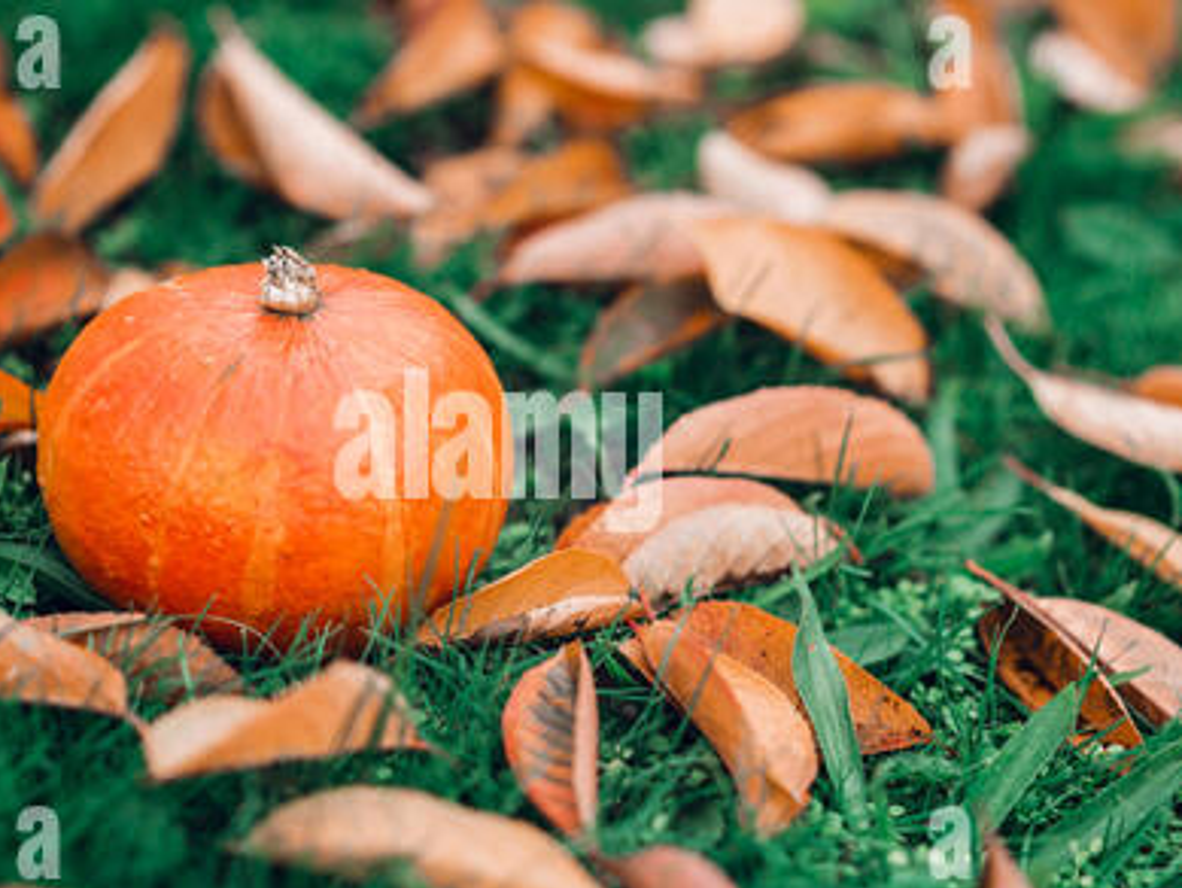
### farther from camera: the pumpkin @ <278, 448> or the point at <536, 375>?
point at <536, 375>

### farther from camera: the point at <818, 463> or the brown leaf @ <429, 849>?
point at <818, 463>

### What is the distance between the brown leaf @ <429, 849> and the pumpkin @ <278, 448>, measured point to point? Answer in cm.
12.6

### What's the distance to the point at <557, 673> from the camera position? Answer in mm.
574

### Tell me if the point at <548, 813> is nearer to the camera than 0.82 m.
Yes

